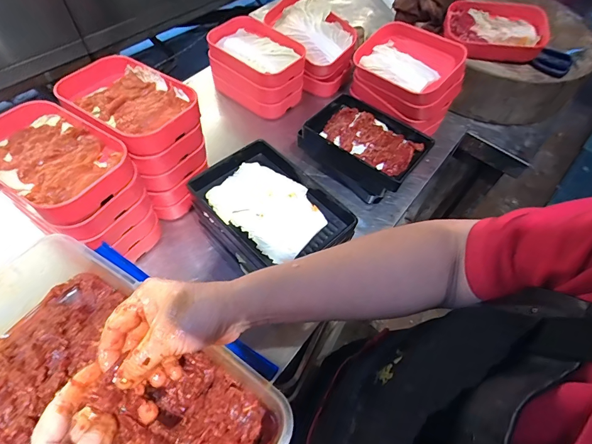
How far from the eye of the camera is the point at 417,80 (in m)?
0.609

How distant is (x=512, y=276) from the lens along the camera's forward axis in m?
0.263

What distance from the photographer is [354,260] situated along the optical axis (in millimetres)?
319

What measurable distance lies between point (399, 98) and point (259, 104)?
261mm

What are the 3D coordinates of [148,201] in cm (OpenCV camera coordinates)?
(-21.0, -2.9, 50.5)

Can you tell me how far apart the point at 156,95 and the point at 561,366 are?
0.533 metres

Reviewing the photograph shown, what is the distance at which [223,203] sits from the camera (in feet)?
1.474

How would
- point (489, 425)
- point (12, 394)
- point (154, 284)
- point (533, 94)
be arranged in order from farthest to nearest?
point (533, 94) → point (12, 394) → point (154, 284) → point (489, 425)

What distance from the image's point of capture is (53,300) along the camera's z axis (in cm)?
46.0

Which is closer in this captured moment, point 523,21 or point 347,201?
point 347,201

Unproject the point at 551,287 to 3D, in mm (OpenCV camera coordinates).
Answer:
(171, 44, 237)

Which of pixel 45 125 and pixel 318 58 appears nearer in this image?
pixel 45 125

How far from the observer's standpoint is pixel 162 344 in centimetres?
27.5

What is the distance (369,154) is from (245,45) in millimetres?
346

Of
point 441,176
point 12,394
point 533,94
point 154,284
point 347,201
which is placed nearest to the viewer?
point 154,284

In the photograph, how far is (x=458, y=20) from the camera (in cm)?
69.9

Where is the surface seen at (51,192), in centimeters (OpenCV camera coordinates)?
(-27.5, -3.3, 40.0)

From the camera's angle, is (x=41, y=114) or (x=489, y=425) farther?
(x=41, y=114)

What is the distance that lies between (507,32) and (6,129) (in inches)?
33.98

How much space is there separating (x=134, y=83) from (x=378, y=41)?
1.500 ft

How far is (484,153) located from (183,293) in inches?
27.17

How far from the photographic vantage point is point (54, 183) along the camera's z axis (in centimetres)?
40.5

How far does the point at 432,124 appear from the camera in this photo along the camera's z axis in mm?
662
